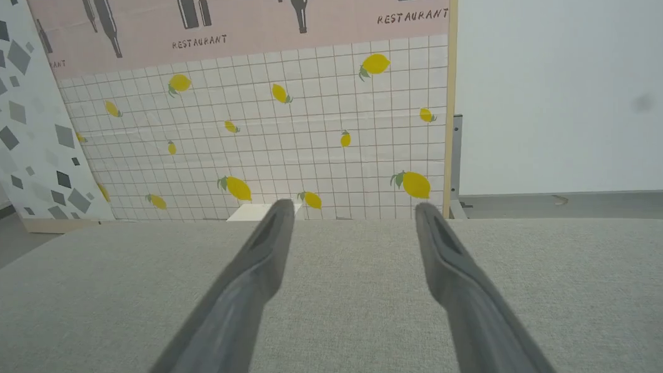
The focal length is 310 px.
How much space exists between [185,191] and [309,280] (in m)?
0.942

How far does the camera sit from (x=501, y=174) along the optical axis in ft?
3.445

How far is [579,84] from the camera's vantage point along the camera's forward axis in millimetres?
889

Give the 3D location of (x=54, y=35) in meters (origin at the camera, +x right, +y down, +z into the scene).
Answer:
(-0.891, -0.484, 0.972)

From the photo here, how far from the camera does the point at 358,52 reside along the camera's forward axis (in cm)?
81.7

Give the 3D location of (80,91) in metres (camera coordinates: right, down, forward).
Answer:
(-0.849, -0.321, 1.041)

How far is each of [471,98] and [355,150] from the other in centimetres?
42.0

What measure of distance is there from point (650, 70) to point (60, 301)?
4.675 ft

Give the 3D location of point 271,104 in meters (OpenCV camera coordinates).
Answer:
(-0.178, -0.245, 0.925)

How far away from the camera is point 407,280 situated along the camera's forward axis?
0.318m

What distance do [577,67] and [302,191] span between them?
92.5 centimetres

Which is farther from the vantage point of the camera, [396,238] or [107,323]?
[396,238]

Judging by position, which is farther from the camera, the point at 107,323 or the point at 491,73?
the point at 491,73

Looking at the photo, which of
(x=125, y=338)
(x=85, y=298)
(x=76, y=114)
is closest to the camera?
(x=125, y=338)

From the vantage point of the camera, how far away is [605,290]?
27.2 centimetres

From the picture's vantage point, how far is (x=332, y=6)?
78.6 centimetres

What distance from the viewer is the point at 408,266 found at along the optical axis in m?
0.338

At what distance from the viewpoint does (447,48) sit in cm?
76.8

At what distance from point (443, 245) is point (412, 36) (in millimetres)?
816

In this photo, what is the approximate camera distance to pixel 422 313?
0.275m

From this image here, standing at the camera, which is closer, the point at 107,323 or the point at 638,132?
the point at 107,323

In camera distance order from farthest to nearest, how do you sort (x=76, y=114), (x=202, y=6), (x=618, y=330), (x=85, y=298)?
(x=76, y=114) → (x=202, y=6) → (x=85, y=298) → (x=618, y=330)

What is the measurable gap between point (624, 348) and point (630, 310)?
0.164 feet
